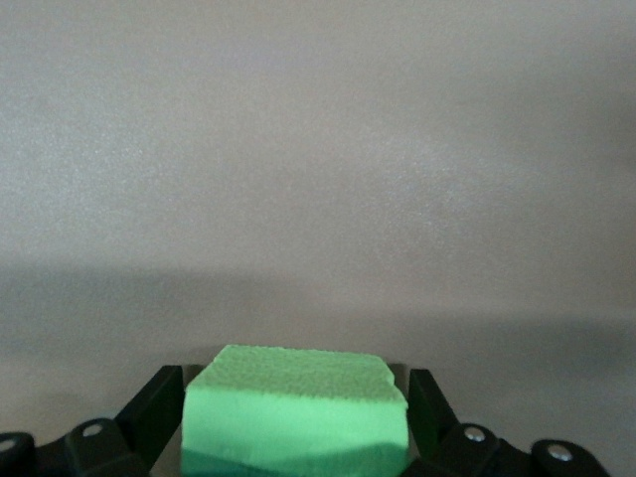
### Estimate how far from the lens the spot at x=425, y=375 is.
(a) 0.255 metres
(b) 0.080 metres
(c) 0.143 metres
(d) 0.457 metres
c

### whats closer to the camera the spot at x=216, y=290 or the green block at x=296, y=407
(a) the spot at x=216, y=290
(b) the green block at x=296, y=407
b

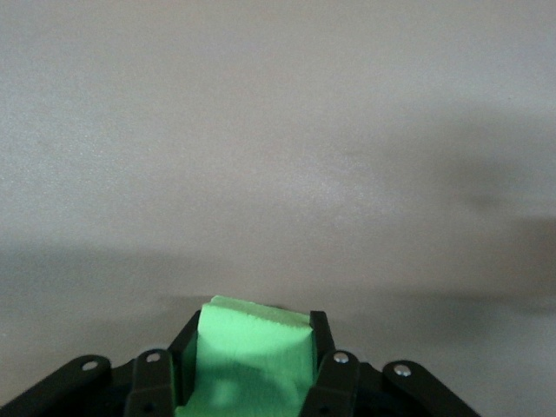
### Estimate how far from the lens the green cube at x=252, y=351 is.
(a) 0.259 metres
(b) 0.033 metres
(c) 0.130 metres
(d) 0.065 metres
c

